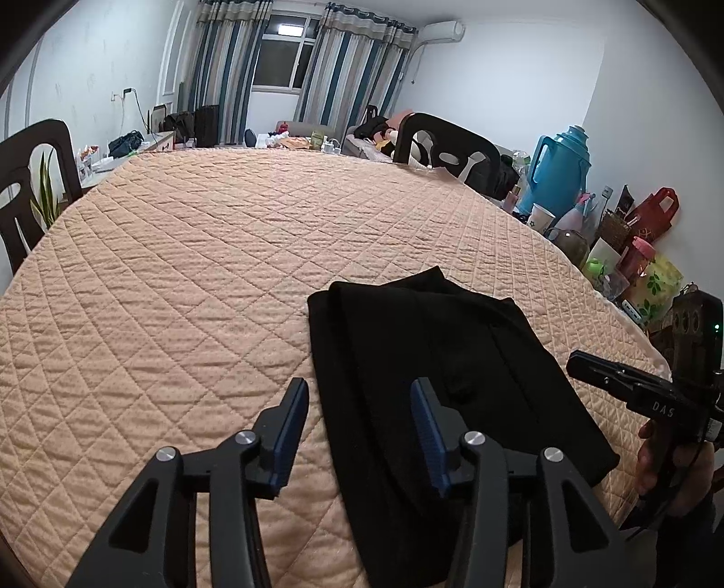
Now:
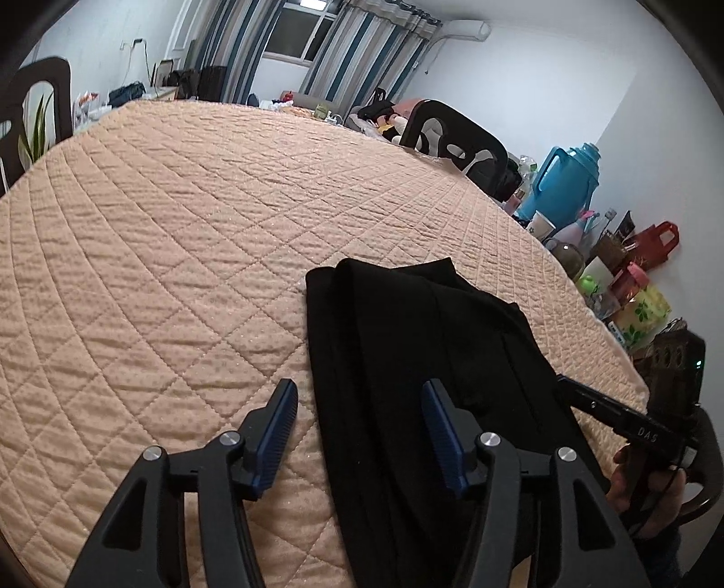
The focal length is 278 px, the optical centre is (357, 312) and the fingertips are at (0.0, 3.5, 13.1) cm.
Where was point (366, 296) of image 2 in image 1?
[356, 314]
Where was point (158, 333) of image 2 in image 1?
[189, 358]
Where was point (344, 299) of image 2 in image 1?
[338, 318]
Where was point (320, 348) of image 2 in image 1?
[321, 360]
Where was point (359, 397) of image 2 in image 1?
[354, 395]
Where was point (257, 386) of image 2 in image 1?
[272, 392]
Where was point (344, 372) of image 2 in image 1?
[341, 375]
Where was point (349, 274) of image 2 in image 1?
[338, 297]
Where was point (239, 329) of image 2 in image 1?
[255, 350]
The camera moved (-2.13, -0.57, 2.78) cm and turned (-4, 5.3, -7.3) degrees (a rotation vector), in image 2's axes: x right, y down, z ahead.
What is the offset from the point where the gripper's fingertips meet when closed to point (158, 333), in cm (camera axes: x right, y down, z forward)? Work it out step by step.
Same point in image 1: (189, 358)
Lens distortion: too large to triangulate
Estimated depth ≈ 11.3 cm
Right of the camera ≈ -9.9 cm
Down from the camera ≈ 1.1 cm
Offset = (right, down, depth) - fingertips = (-9.9, 1.1, 11.3) - (0.0, 3.5, 13.1) = (-9.9, -2.4, -1.8) cm
Between the fingers? no
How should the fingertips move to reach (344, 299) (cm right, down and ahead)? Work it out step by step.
Same point in image 1: (338, 318)
Lens distortion: small
With the camera's turn undone = (338, 318) rotated by (4, -5.3, 7.3) degrees = (313, 294)
Parallax in x = 313 - 344 = -31 px
Pixels from centre = 313 - 357 = -44 px
Depth = (focal length * move right - pixels from centre * move ahead) / parallax = (278 * (-2.13) - (-44) * 2.78) / (-31) = (-592.14 - (-122.32)) / (-31) = -469.82 / (-31) = 15.2 cm
Right of the camera = (x - centre x) * depth / focal length = (344 - 357) * 15.2 / 278 = -0.7 cm
Down from the camera = (y - centre y) * depth / focal length = (299 - 312) * 15.2 / 278 = -0.7 cm
Offset = (right, down, depth) - fingertips = (-0.7, -0.7, 15.2) - (0.0, 3.5, 13.1) = (-0.7, -4.2, 2.1) cm
Between the fingers? no
